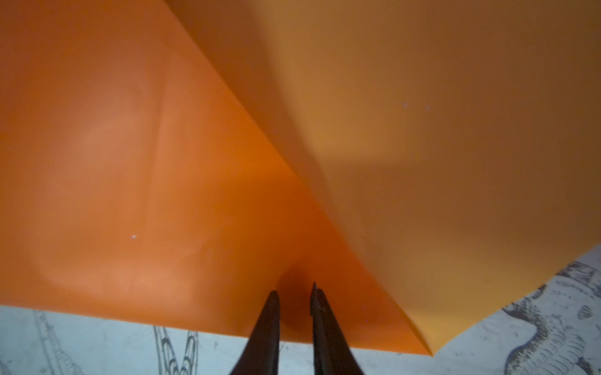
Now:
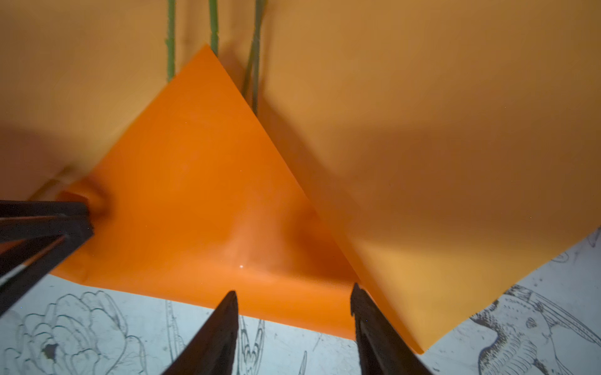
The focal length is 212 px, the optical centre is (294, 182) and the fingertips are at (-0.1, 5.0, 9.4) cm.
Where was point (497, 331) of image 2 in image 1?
[538, 325]
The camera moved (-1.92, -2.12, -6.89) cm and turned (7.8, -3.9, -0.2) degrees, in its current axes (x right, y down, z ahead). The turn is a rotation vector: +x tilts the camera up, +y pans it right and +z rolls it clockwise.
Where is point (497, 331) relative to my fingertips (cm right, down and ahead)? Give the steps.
Same point in image 1: (538, 325)
Lens distortion: small
With the camera's turn undone = (538, 325) rotated by (-7.8, 3.9, 0.2) degrees = (607, 390)
Disparity in x = 607 − 497 = 110 px
Pixels from centre = 607 − 294 = 313 px
Depth = (focal length × move right − pixels from centre × move ahead) / disparity = (212 × (-1.92) − 313 × (-6.89)) / 110 = (-407.04 − (-2156.57)) / 110 = 1749.53 / 110 = 15.9 cm
Right of the camera ≈ 15.3 cm
Down from the camera ≈ 10.5 cm
From the fingertips = (right, down, depth) − fingertips = (15.3, 10.5, 15.9) − (-0.1, 5.0, 9.4) = (15.4, 5.5, 6.5) cm
Between the fingers? no
